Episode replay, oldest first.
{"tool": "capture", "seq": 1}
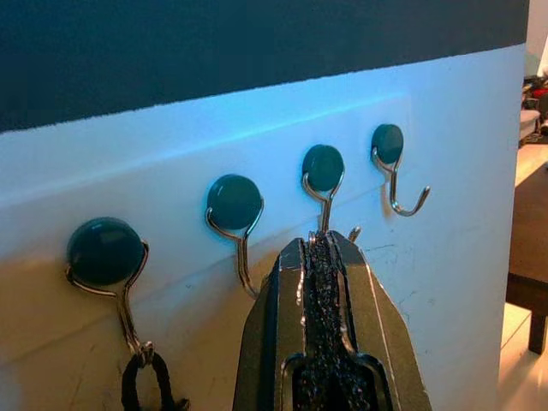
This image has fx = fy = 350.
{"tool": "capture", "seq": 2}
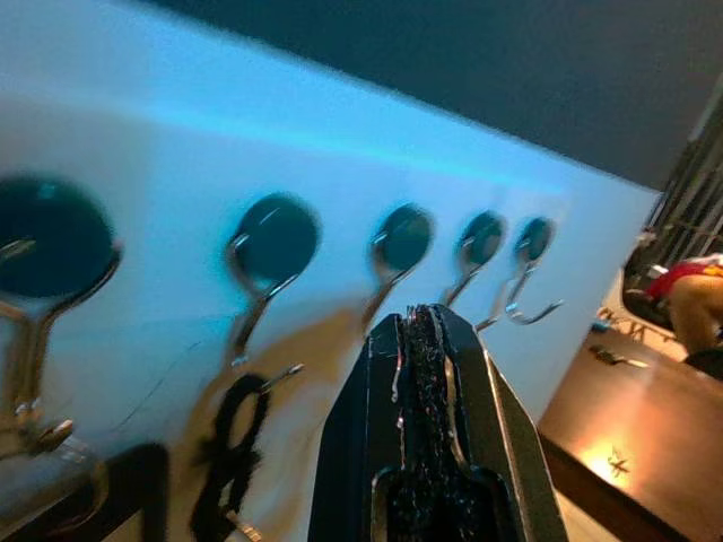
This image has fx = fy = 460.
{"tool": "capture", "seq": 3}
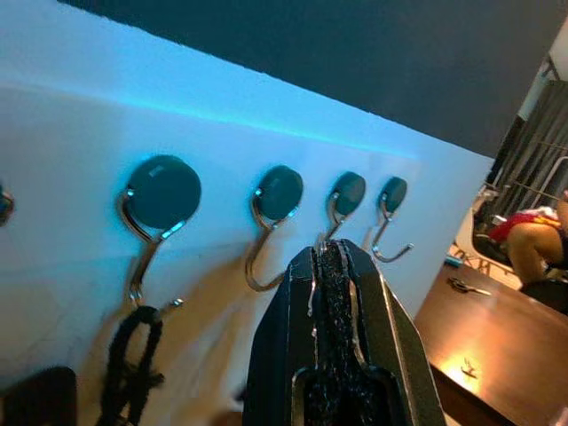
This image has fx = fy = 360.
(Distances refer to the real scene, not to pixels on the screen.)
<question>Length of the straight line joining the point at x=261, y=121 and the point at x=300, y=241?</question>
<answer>approx. 2.0 inches</answer>
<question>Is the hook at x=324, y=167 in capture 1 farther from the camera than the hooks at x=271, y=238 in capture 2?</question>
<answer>yes</answer>
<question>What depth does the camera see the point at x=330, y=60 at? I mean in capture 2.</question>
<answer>approx. 3.3 inches</answer>
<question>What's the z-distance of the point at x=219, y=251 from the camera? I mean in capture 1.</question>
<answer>approx. 4.2 inches</answer>
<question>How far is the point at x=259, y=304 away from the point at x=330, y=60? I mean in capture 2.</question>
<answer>approx. 1.9 inches</answer>
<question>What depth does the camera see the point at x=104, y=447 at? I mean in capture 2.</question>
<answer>approx. 3.3 inches</answer>
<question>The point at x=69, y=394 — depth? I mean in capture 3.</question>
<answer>approx. 3.4 inches</answer>
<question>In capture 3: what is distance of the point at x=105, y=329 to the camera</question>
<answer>approx. 3.4 inches</answer>
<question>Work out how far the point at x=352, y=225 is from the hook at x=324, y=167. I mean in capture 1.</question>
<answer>approx. 1.3 inches</answer>
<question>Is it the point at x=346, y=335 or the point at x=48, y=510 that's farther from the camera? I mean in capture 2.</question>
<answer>the point at x=346, y=335</answer>
